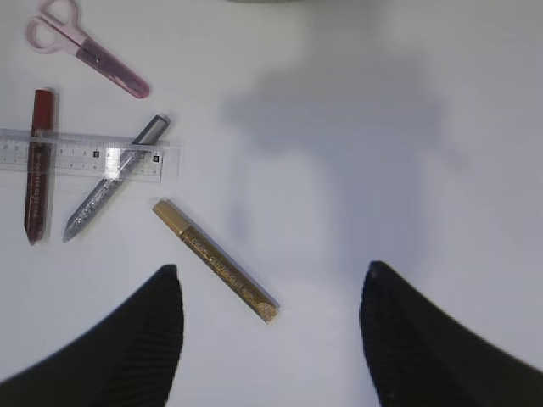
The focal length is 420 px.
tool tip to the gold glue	21.6 cm.
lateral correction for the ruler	Left 14.8 cm.
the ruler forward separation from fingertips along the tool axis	22.7 cm.
